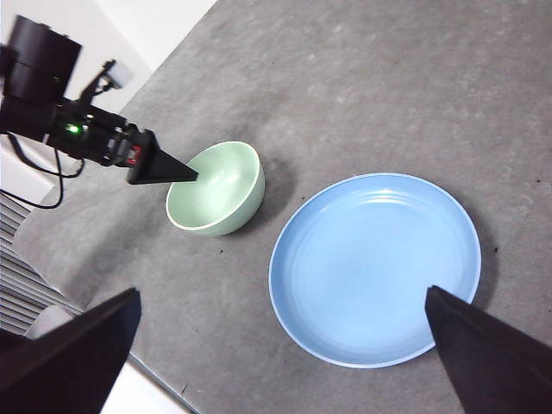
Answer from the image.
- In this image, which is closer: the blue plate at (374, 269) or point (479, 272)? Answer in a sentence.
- The nearer to the camera, of the blue plate at (374, 269) and point (479, 272), is point (479, 272).
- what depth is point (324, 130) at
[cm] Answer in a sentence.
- The image puts point (324, 130) at a depth of 52.5 cm.
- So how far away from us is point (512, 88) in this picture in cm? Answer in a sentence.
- The depth of point (512, 88) is 43.2 cm.
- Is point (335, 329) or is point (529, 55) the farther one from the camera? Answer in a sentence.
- Seen from the camera, of point (335, 329) and point (529, 55) the further one is point (529, 55).
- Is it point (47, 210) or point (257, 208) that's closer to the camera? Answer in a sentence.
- Of point (47, 210) and point (257, 208), the one in front from the camera's view is point (257, 208).
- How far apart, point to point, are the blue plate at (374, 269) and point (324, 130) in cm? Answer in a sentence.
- The blue plate at (374, 269) and point (324, 130) sit about 22.2 cm from each other.
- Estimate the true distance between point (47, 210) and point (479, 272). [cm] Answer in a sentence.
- Point (47, 210) and point (479, 272) sit about 72.1 cm from each other.
